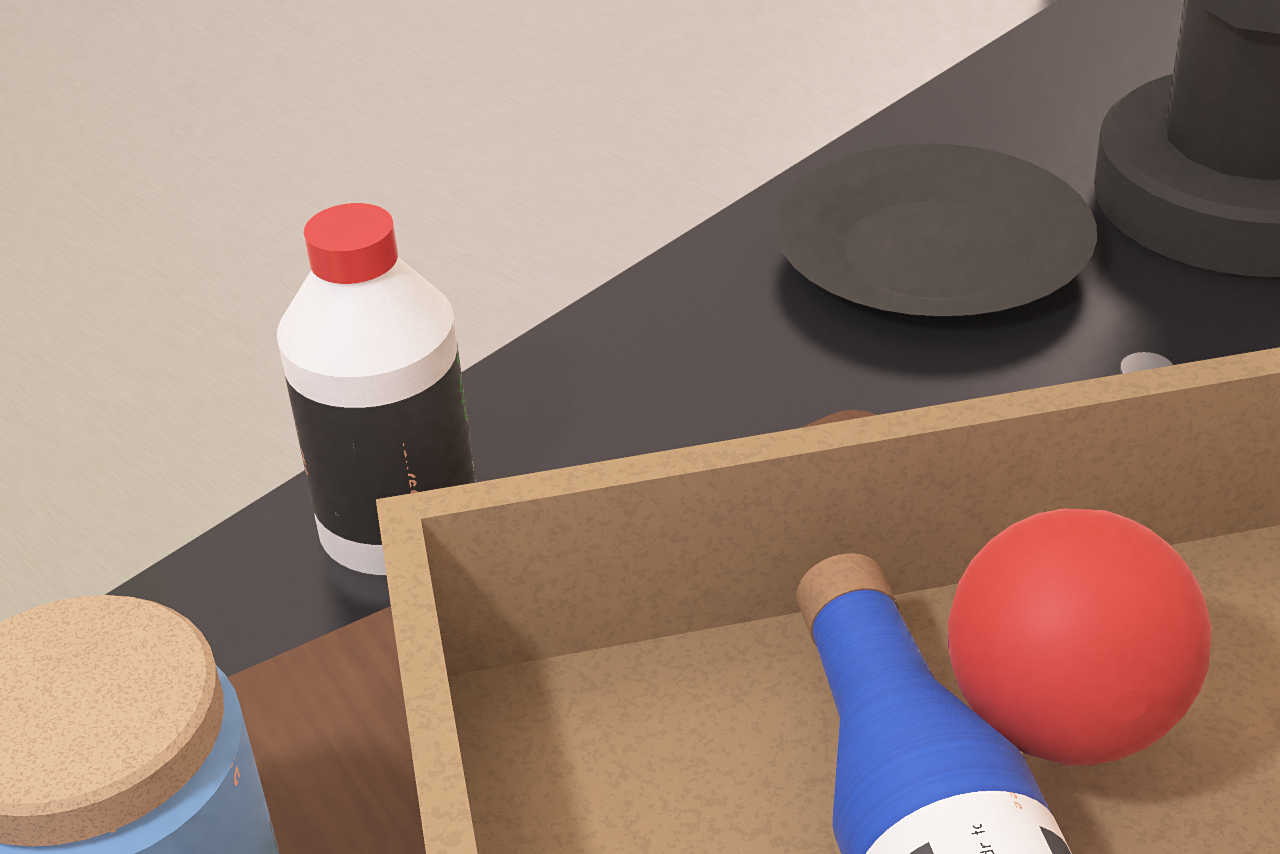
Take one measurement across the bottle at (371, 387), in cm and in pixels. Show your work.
Real size ≈ 5.9 cm
Edges: (291, 404), (460, 370)
Size in pixels = √((460 − 291)² + (404 − 370)²) = 172 px
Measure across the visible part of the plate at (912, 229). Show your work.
Real size ≈ 14.0 cm
Edges: (775, 229), (1096, 229)
Size in pixels = 1096 − 775 = 321 px
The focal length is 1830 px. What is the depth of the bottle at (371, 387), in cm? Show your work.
Depth = focal length × real size ÷ size in pixels = 1830 × 5.9 ÷ 172 = 62.8 cm
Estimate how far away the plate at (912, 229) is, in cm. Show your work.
Depth = focal length × real size ÷ size in pixels = 1830 × 14.0 ÷ 321 = 79.8 cm
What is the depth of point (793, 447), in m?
0.598
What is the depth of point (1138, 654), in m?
0.508
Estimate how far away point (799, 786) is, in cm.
58.0
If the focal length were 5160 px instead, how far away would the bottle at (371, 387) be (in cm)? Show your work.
Depth = focal length × real size ÷ size in pixels = 5160 × 5.9 ÷ 172 = 177.0 cm
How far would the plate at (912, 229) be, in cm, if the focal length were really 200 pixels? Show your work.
Depth = focal length × real size ÷ size in pixels = 200 × 14.0 ÷ 321 = 8.7 cm
